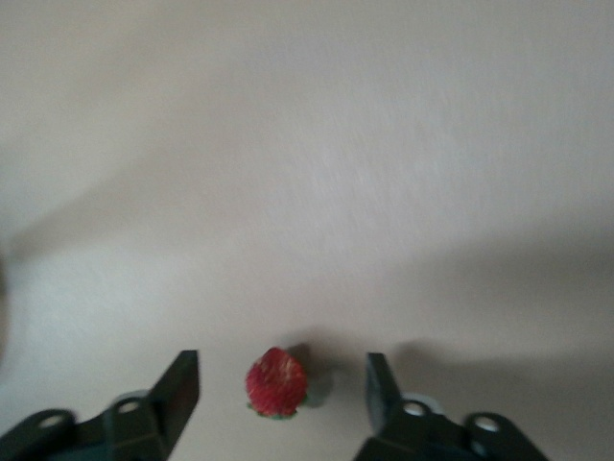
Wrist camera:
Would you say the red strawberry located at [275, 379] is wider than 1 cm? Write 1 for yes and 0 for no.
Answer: 1
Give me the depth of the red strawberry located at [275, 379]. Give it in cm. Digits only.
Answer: 17.1
